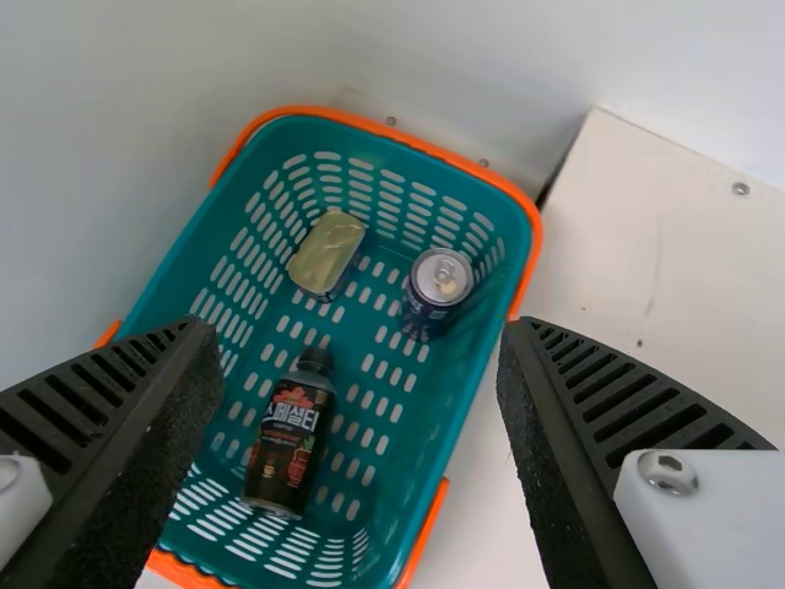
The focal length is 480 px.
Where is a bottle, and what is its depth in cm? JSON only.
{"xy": [282, 469], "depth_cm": 42.9}
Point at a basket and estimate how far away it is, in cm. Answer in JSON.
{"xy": [301, 162], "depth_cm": 47.4}
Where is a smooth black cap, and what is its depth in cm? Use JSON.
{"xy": [320, 356], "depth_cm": 50.8}
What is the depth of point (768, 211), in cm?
47.2
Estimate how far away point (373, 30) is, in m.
0.559
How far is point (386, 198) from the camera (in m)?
0.511
